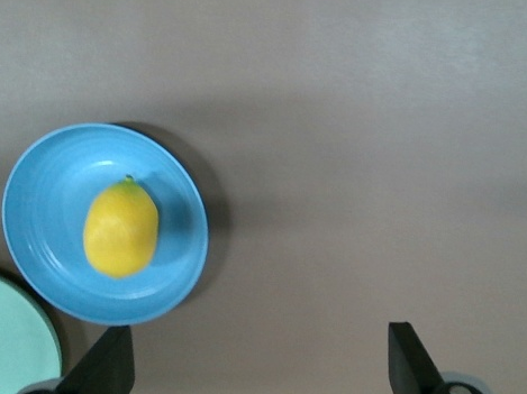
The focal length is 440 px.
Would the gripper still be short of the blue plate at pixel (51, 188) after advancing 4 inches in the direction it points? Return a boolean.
True

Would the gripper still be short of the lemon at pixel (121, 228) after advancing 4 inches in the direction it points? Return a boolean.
True

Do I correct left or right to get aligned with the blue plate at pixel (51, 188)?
Left

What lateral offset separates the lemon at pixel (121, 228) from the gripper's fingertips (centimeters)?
12.8 centimeters left

